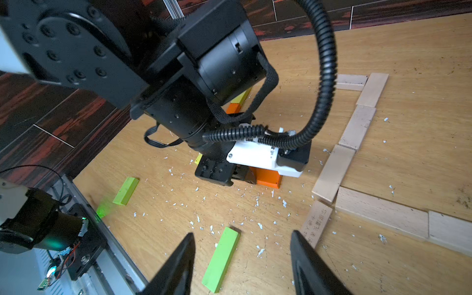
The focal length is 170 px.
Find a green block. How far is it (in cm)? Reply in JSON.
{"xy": [222, 258], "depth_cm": 24.0}
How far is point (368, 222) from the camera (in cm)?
21.4
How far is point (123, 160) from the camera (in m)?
0.49
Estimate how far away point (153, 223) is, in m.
0.33
